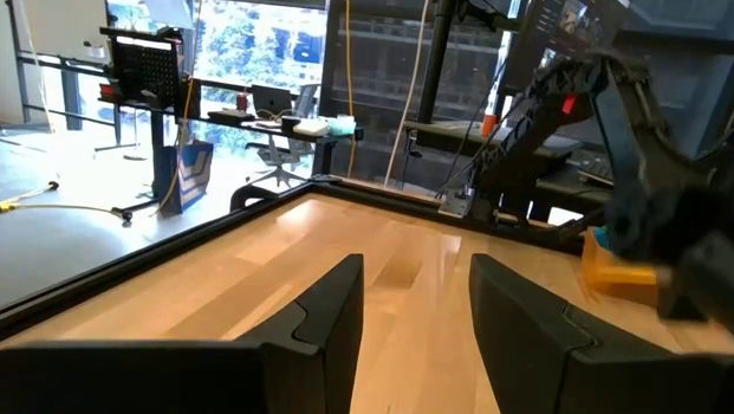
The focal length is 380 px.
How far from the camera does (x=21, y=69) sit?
12.700 ft

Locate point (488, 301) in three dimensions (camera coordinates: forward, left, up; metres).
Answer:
(0.088, -0.028, -0.022)

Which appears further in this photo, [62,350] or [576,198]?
[576,198]

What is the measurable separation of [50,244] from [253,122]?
139.9 cm

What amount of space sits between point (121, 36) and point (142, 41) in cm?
13.4

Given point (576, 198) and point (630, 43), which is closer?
point (576, 198)

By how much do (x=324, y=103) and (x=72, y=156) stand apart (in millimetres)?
2588

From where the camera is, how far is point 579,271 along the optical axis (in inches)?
24.55

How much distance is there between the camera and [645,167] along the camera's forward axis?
29.6 cm

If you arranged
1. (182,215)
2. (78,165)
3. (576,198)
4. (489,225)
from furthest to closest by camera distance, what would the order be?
(78,165) > (182,215) > (576,198) > (489,225)

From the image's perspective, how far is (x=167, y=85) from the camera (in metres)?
2.264

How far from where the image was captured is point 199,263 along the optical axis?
48.8 centimetres

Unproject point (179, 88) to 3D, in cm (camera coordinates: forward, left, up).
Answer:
(227.3, 111.6, 70.6)

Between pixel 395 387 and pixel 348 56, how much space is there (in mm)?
3429

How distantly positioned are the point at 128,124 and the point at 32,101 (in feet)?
3.692

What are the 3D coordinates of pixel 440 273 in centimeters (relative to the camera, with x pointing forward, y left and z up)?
(54.9, -10.6, -9.6)

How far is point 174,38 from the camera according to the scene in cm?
222.8

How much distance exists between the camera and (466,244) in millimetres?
669

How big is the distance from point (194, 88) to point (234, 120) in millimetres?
290

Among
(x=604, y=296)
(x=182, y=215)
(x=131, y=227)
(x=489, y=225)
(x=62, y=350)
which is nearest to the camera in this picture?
(x=62, y=350)

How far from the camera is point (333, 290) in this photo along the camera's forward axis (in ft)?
0.264

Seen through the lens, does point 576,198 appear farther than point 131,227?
No

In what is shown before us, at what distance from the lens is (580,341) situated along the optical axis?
60mm
